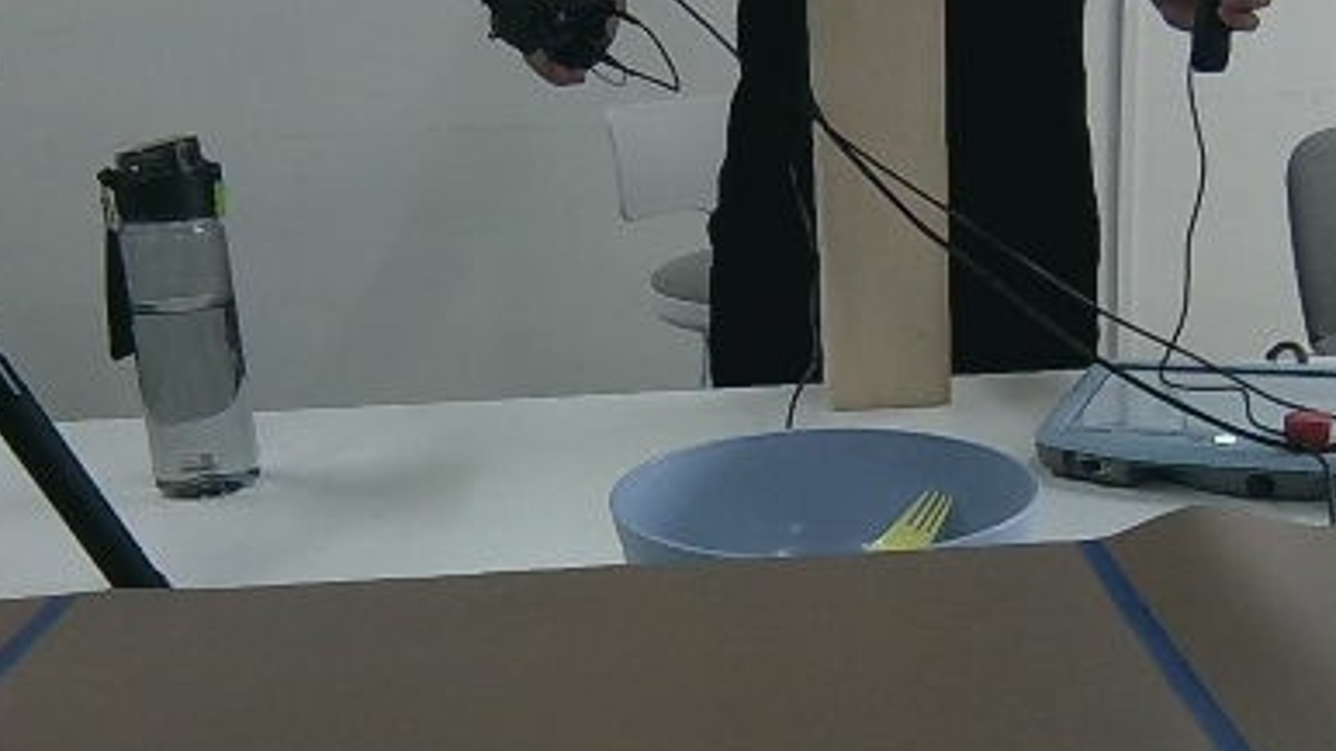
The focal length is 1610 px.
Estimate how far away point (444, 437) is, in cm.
118.8
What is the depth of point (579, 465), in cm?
110.9
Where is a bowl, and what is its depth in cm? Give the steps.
Position in the image: (794, 489)
Opposite edges: (610, 503), (1035, 479)
Size in pixels = √((1035 - 610)² + (503 - 479)²) = 426 px
Real size ≈ 19.7 cm
Distance = focal length × real size / size in pixels = 1610 × 19.7 / 426 = 74.5 cm
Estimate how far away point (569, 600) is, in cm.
59.7
